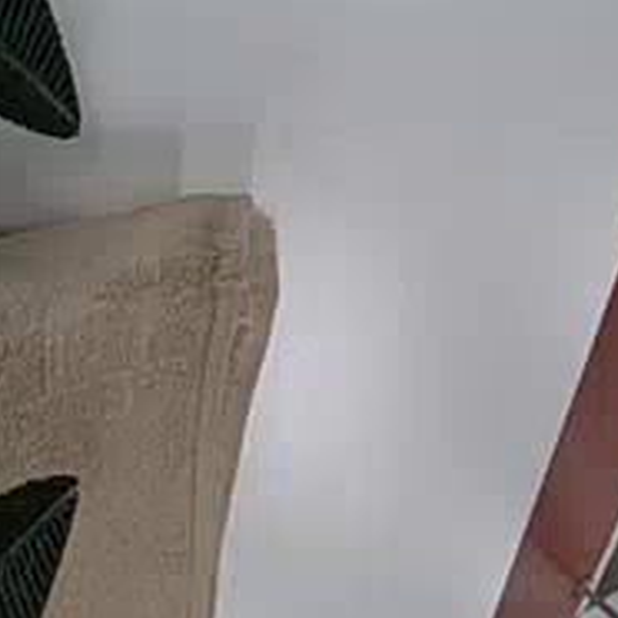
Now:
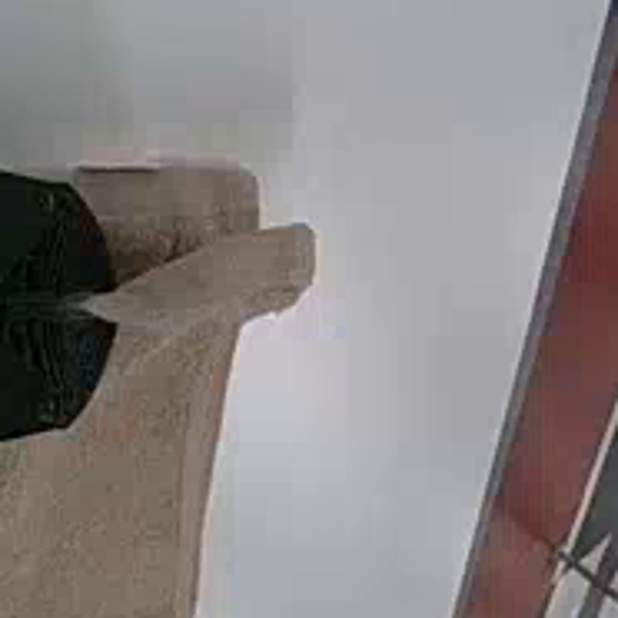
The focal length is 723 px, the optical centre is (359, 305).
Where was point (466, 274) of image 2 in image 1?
[532, 312]
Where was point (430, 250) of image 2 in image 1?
[500, 289]
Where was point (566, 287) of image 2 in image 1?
[613, 320]
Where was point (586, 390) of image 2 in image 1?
out of view
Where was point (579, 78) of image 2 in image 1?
out of view
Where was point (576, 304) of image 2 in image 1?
out of view
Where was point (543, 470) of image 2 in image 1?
[574, 502]
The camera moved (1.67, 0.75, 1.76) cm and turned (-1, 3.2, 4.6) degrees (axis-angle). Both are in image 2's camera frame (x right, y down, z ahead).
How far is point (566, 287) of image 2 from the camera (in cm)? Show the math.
Match in image 1: (613, 320)
Lens distortion: small
With the camera's turn undone = (613, 320) rotated by (1, -3.2, -4.6) degrees = (568, 289)
Parallax in x = 568 - 566 = 2 px, too small to triangulate
Depth by eye ≈ 246.0 cm
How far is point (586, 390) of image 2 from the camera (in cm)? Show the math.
Match in image 1: out of view, so can't triangulate
Depth by eye ≈ 297.4 cm
